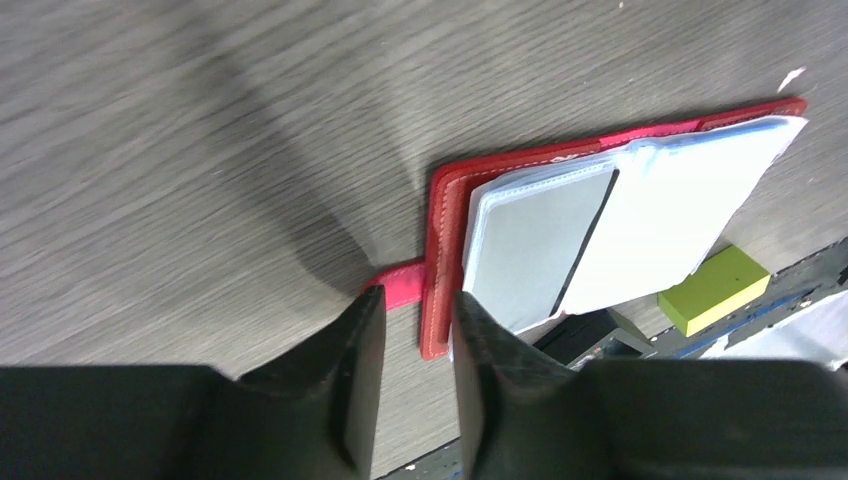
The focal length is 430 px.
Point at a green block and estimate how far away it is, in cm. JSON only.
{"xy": [728, 282], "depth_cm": 23.6}
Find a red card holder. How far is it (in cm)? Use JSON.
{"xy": [425, 280], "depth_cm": 15.9}
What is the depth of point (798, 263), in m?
0.310
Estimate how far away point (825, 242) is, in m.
0.301
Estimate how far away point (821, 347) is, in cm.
55.7
